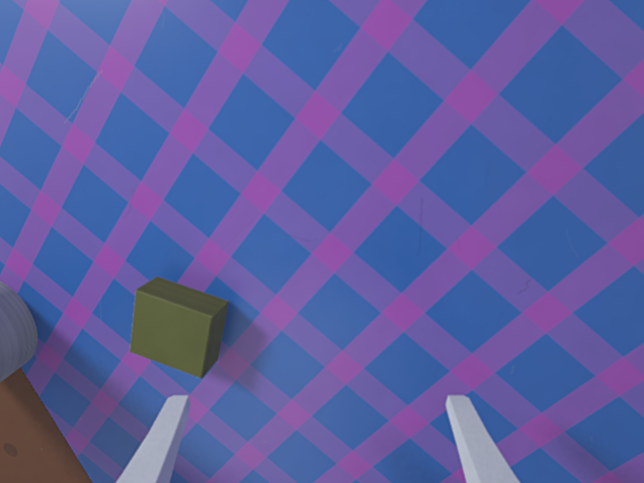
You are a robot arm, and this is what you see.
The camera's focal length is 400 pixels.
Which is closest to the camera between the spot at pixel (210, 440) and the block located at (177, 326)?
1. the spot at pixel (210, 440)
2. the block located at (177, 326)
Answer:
2
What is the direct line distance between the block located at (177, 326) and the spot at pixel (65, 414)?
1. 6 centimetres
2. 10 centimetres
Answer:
2
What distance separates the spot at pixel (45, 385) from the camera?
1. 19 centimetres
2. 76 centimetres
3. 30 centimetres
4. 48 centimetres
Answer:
1
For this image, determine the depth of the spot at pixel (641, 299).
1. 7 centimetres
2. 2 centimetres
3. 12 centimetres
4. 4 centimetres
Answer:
3
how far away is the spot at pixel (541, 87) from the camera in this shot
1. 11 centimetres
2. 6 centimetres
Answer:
1
